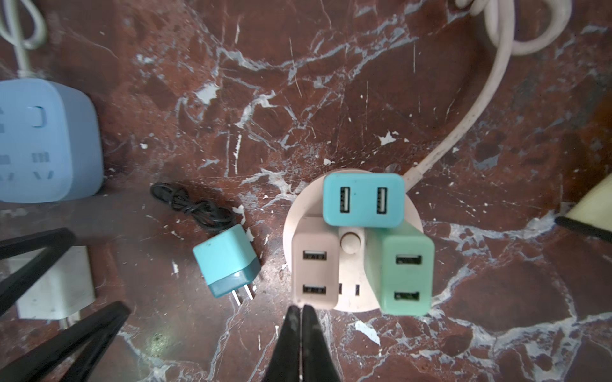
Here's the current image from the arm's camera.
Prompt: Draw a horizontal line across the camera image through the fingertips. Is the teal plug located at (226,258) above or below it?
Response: above

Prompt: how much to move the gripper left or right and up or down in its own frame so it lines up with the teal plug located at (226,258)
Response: left 6.0 cm, down 3.4 cm

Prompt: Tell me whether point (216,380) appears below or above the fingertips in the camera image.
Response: below

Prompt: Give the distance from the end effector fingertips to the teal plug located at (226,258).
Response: 9.9 cm

